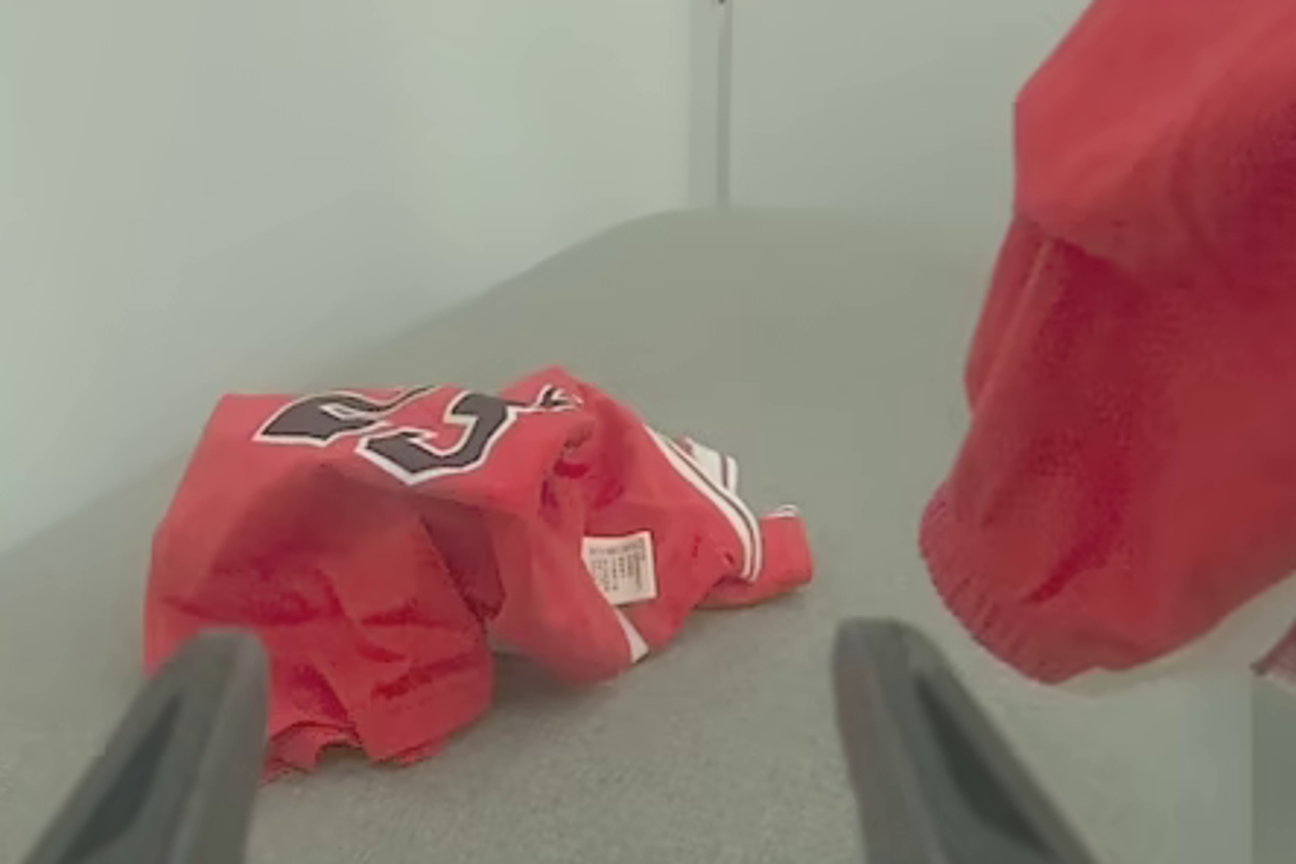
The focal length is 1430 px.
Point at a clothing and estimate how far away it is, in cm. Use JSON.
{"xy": [421, 532], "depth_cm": 42.5}
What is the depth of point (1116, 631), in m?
0.209
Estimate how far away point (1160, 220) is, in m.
0.170
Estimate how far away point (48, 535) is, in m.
0.641
